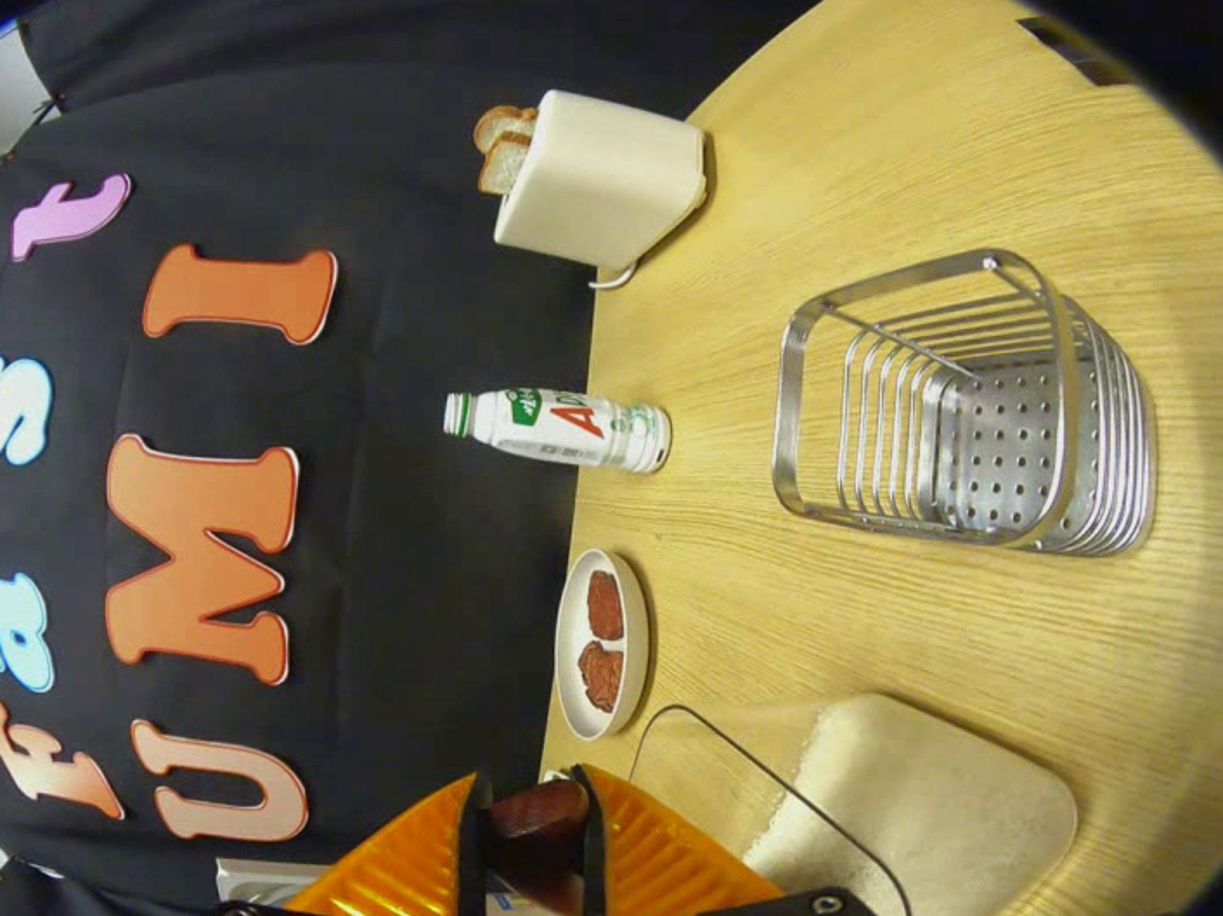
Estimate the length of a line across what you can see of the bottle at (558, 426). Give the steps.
Real span ≈ 17.7 cm
Edge pixels: (446, 410), (669, 442)
Span in the image = √((669 - 446)² + (442 - 410)²) = 225 px
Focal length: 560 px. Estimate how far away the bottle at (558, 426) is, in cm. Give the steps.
Distance from the camera = focal length · real span / span in the image = 560 · 17.7 / 225 = 44.1 cm
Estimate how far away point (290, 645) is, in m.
0.760
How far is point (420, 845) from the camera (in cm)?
10.6
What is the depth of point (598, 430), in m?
0.417
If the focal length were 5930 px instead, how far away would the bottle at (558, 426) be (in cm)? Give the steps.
Distance from the camera = focal length · real span / span in the image = 5930 · 17.7 / 225 = 466.5 cm
